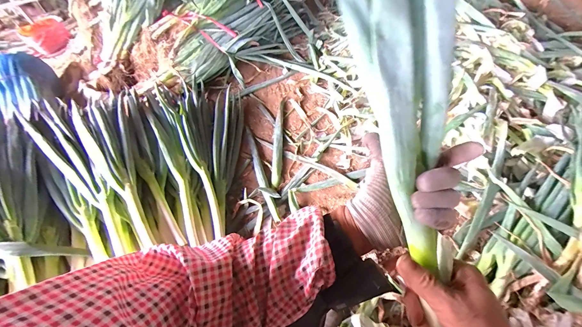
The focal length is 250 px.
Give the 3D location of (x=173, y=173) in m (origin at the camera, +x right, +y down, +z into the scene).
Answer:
(-0.399, 0.034, 0.860)

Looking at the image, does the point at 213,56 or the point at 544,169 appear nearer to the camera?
the point at 544,169

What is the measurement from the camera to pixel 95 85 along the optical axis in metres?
1.276

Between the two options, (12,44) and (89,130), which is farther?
(12,44)

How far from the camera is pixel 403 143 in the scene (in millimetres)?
252

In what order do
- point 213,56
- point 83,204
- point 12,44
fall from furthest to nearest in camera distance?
point 12,44, point 213,56, point 83,204

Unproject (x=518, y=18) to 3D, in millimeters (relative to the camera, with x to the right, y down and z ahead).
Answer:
(1028, -655, 1141)

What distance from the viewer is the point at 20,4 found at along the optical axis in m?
1.771

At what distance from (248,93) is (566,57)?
57.21 inches

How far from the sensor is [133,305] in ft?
0.725

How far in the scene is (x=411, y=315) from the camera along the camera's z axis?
0.815 ft

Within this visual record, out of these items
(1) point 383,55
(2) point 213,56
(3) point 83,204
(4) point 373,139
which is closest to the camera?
(1) point 383,55

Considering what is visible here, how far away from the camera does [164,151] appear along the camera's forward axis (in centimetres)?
88.9

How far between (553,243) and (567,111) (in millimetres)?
663

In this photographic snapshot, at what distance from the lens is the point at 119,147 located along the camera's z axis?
0.860 m

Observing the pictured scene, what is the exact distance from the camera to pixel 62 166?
0.835 metres

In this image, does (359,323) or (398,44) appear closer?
(398,44)

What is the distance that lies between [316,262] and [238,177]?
2.525 feet

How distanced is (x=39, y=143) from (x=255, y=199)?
77.0 centimetres

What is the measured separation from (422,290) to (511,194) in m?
0.768

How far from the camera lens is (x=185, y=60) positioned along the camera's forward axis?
1.240 meters

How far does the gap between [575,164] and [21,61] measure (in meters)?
2.142

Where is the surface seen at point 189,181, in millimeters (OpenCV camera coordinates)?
(-358, 64, 892)
